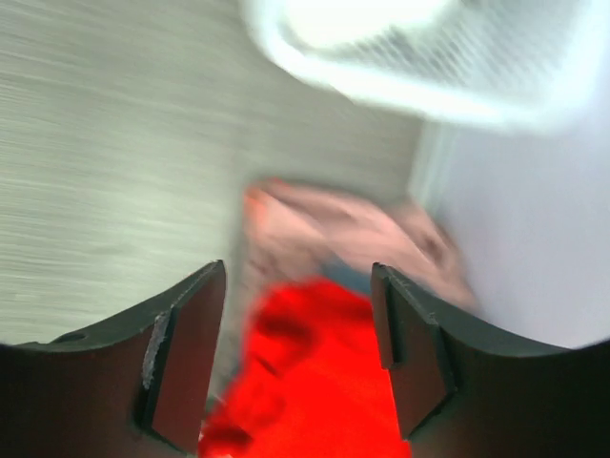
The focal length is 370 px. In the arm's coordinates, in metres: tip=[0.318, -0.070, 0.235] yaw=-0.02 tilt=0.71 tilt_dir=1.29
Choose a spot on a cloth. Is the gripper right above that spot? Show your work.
Cloth: at (310, 396)
Going straight down, the gripper lands at: (252, 203)
Offset right in the image ~ 0.048 m
Offset up in the image ~ -0.180 m
Image right, in the arm's axes = (cos(yaw), sin(yaw)) = (cos(-0.02), sin(-0.02)) = (1.000, -0.020)
Image up, in the arm's axes = (-sin(yaw), cos(yaw)) = (0.020, 1.000)
Move = offset right * image right + offset up * image up = 0.048 * (1.000, -0.020) + (-0.180) * (0.020, 1.000) = (0.044, -0.181) m
New position = tip + move = (0.318, -0.070) + (0.044, -0.181) = (0.362, -0.251) m
Distance to move = sqrt(0.044**2 + (-0.181)**2) = 0.186 m
Lined up (within 0.02 m)? 0.186 >= 0.02, so no
